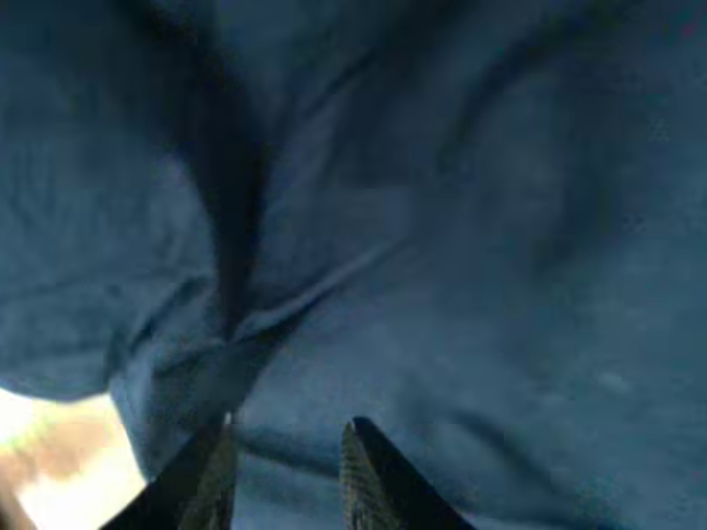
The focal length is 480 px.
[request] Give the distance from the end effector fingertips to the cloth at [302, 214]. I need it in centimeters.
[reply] Approx. 9.9 cm
